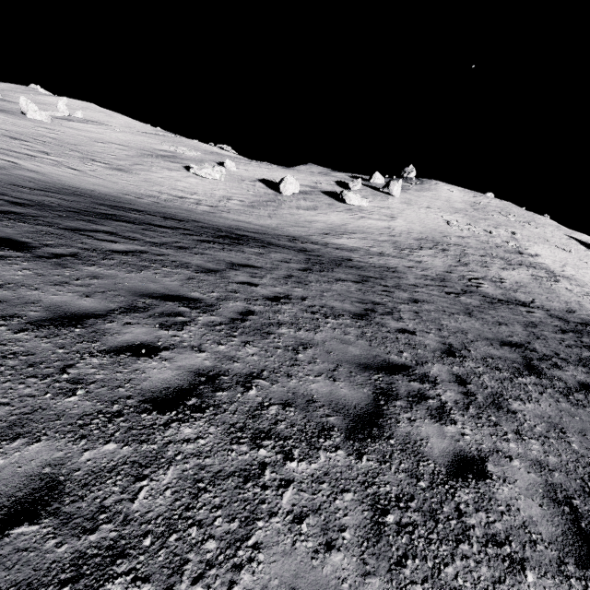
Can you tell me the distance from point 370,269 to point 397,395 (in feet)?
36.2

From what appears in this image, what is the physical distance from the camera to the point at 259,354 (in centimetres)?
441

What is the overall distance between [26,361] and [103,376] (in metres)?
0.77

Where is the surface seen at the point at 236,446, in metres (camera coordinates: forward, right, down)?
(2.73, -0.54, 1.40)

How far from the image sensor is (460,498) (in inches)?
111

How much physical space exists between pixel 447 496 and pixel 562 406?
14.2 ft

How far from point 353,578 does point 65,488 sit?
6.73 feet

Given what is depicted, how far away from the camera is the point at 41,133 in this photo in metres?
30.2

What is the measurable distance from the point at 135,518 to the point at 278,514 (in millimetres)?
999

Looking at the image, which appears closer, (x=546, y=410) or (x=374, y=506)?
(x=374, y=506)

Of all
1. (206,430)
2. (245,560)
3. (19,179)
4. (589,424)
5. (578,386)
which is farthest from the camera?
(19,179)

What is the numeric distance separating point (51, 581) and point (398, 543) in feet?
7.38

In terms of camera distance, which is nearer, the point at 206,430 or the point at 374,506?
the point at 374,506

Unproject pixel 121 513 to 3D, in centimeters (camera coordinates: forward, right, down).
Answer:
(198, -116, 147)

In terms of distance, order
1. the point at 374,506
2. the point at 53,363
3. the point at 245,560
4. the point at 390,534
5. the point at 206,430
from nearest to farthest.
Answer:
the point at 245,560 < the point at 390,534 < the point at 374,506 < the point at 206,430 < the point at 53,363

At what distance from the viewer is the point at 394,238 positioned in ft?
87.1

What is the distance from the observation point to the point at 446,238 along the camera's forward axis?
100ft

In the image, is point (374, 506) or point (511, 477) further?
point (511, 477)

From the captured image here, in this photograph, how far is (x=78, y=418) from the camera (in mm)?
2588

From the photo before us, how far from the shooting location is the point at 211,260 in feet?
29.6

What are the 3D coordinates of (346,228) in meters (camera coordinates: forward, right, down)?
(27.02, 4.69, -6.12)

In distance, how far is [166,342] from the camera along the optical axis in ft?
13.4

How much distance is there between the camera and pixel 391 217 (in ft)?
113
